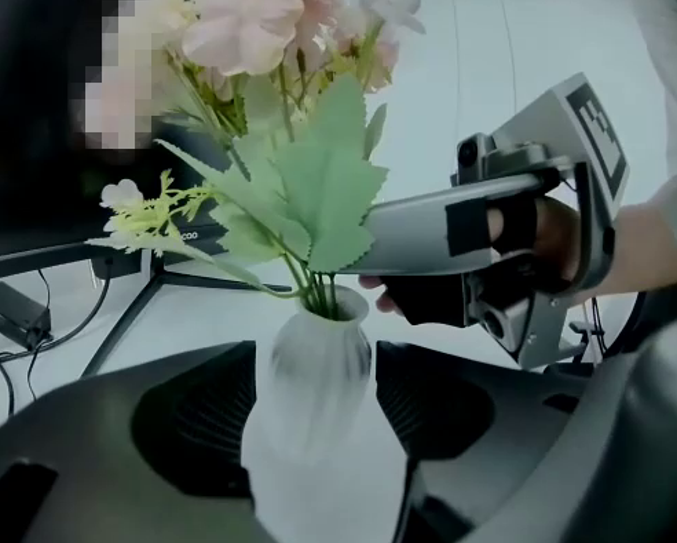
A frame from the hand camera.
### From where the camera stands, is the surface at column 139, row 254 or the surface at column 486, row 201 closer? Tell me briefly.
The surface at column 486, row 201, it seems.

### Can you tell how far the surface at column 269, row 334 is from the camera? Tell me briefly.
Somewhere near 24.1 centimeters.

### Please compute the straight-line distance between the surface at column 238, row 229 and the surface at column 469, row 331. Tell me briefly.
About 38.2 centimeters apart.

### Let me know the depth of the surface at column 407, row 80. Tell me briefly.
77.1 centimeters, roughly.

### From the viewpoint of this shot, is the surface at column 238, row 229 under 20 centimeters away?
yes

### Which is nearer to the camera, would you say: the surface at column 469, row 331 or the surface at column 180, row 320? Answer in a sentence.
It's the surface at column 180, row 320.

